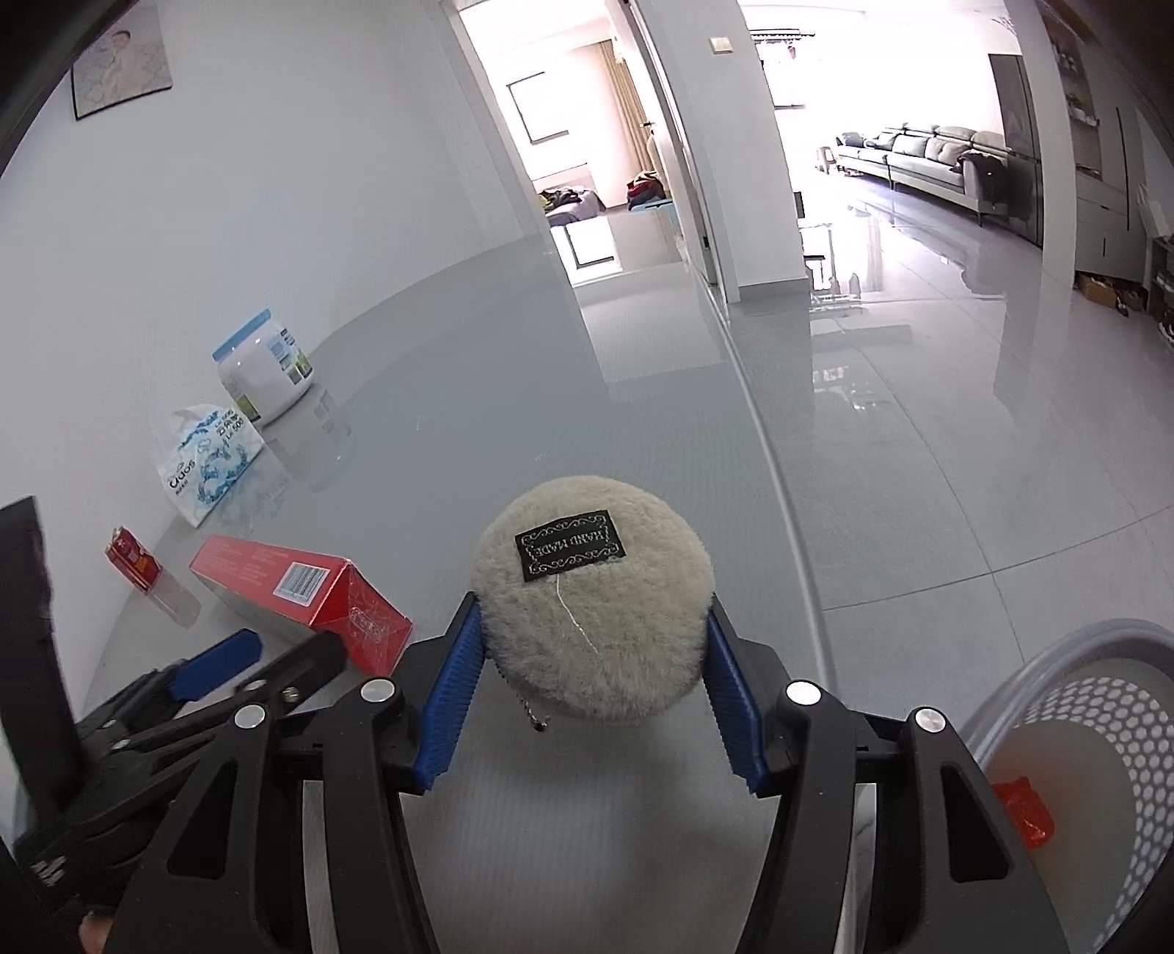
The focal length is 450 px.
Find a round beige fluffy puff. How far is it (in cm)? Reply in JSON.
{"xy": [605, 641], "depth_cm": 9.6}
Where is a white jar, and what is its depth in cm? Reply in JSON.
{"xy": [263, 365], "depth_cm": 51.8}
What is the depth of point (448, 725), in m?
0.078
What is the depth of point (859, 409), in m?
1.237
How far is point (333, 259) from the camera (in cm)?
99.4
